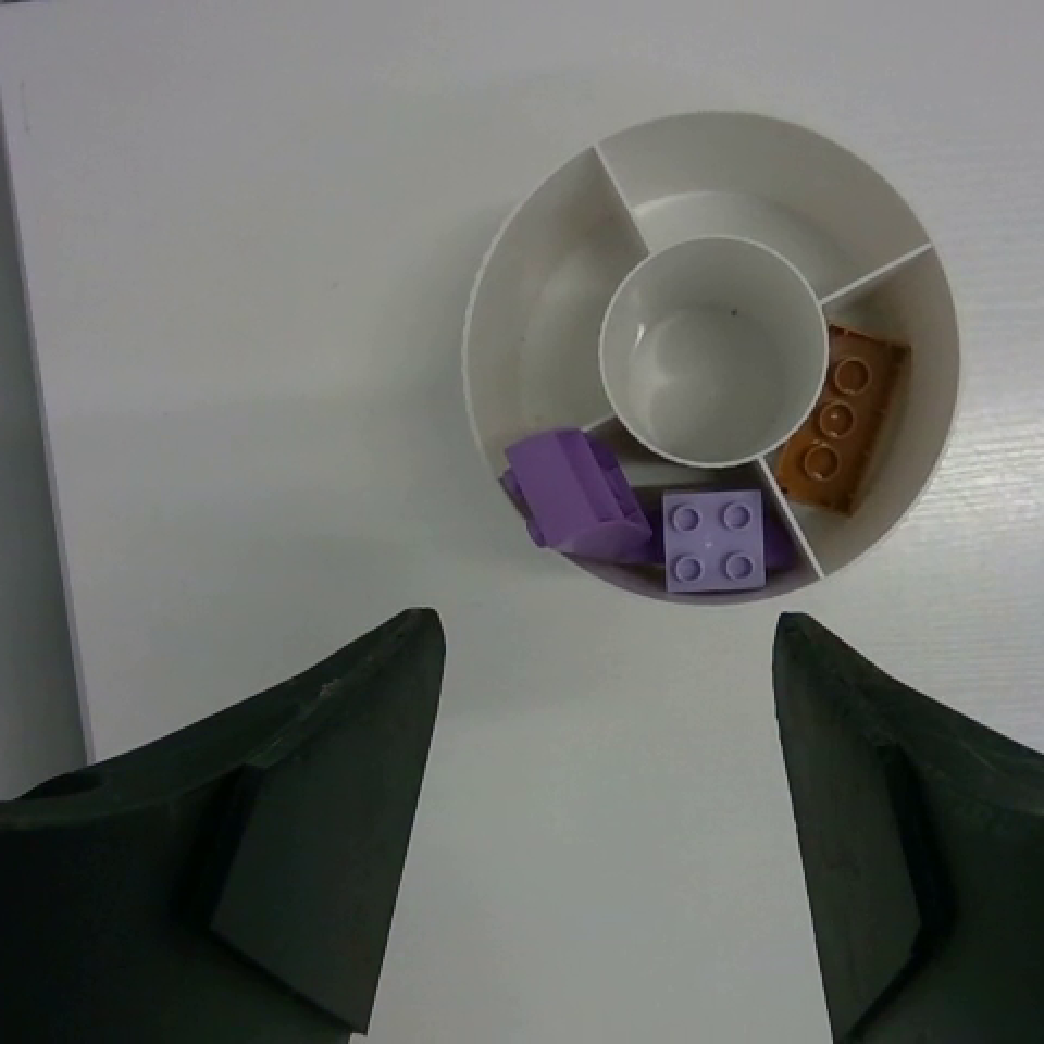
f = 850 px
Q1. Up or down in the image: which way must the purple lego near (714,544) move to reach the round cup?
A: up
B: down
A1. A

Q2. Would the robot find the purple lego near (714,544) narrow enough for its fingers, which open to 5.3 centimeters?
A: No
B: Yes
A2. B

Q3. Using the wrist camera's axes, express the position of the round cup near (714,338) relative to the orange lego near (821,468) as left/right, up/down and forward/back distances.
A: left 3.7 centimeters, then down 4.9 centimeters, then forward 1.1 centimeters
B: left 3.7 centimeters, then up 4.9 centimeters, then forward 1.1 centimeters
C: right 3.7 centimeters, then up 4.9 centimeters, then forward 1.1 centimeters
D: right 3.7 centimeters, then down 4.9 centimeters, then forward 1.1 centimeters
A3. B

Q4. Is it left or right that the purple lego near (714,544) needs to move in order to be horizontally centred in the image?
A: right
B: left
A4. B

